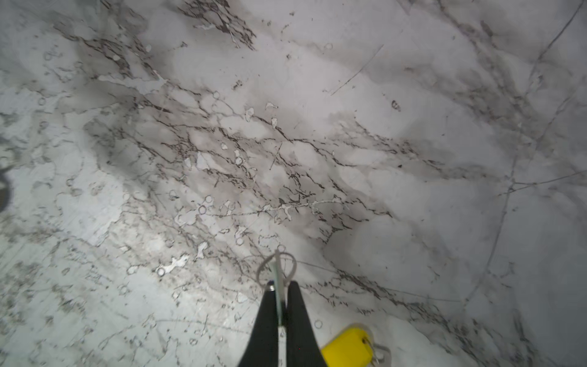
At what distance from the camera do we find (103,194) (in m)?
0.14

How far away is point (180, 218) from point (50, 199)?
3.52 inches

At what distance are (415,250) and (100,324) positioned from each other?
8.63 inches

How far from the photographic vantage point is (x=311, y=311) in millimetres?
140

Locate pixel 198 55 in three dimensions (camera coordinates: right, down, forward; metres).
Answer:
(-0.063, -0.082, 0.149)

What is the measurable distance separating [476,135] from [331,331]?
0.17m

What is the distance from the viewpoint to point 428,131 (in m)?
0.15

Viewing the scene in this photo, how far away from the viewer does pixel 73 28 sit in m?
0.15

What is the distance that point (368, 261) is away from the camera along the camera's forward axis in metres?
0.14

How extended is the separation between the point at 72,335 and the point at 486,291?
28.2cm

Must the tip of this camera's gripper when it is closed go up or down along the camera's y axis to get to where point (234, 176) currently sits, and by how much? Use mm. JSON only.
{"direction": "up", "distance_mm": 50}

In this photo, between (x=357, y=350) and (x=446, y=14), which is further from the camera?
(x=446, y=14)

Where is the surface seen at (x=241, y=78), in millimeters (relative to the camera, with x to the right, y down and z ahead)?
(-31, -66, 149)

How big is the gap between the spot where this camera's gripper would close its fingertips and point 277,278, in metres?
0.006

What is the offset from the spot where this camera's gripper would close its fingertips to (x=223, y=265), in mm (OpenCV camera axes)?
(-41, 7, 46)

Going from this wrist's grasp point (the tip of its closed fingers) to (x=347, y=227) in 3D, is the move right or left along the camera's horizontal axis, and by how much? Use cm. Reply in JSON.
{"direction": "right", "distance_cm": 4.5}

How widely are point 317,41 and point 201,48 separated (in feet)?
0.28

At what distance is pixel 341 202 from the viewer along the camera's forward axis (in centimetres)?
14.5

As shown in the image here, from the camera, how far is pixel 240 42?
150 mm

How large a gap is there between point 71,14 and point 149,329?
216 mm

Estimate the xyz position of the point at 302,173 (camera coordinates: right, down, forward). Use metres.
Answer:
(0.013, -0.001, 0.146)

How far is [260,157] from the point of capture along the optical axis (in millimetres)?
146

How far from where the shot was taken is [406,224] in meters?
0.14
